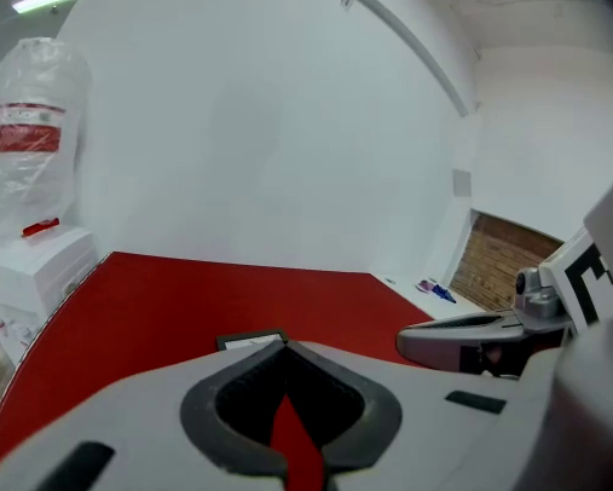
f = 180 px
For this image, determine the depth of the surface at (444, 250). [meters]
~1.445 m
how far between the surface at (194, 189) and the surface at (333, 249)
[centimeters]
~62.9 cm
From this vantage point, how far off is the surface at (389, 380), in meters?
~0.057 m
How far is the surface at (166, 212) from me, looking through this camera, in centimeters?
~48.6 cm
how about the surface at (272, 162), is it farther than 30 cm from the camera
Yes
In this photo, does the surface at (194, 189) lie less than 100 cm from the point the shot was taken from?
Yes
